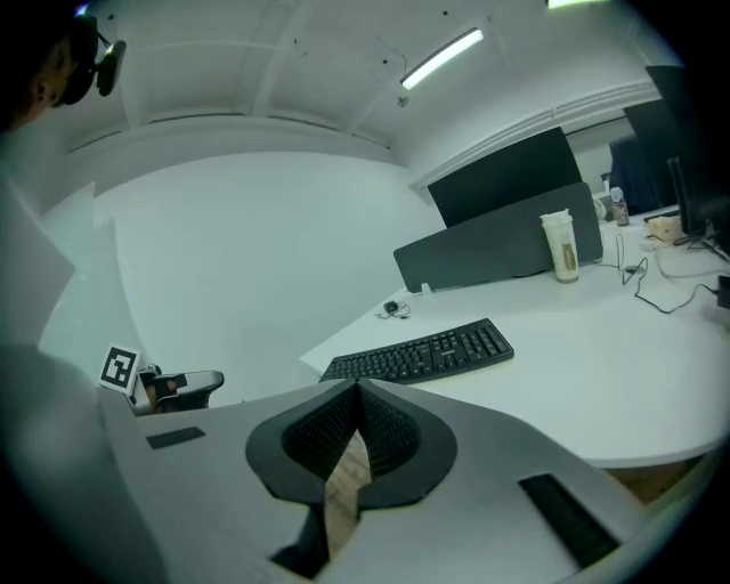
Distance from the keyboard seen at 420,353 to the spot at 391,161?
13.3 feet
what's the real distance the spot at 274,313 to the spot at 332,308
1.7 feet
